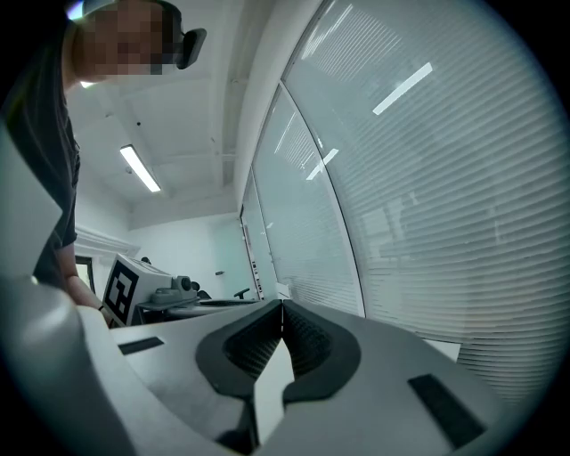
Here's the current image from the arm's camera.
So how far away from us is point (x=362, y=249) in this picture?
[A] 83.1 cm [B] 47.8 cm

[B]

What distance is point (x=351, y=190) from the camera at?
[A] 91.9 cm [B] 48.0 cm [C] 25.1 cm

[B]

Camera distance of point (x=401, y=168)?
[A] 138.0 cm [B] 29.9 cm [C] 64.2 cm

[B]

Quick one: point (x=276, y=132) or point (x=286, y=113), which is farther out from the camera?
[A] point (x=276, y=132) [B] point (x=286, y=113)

[A]

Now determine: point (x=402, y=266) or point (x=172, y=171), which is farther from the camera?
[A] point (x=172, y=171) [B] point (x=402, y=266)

[A]

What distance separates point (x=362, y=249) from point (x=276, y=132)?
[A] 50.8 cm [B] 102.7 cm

[B]

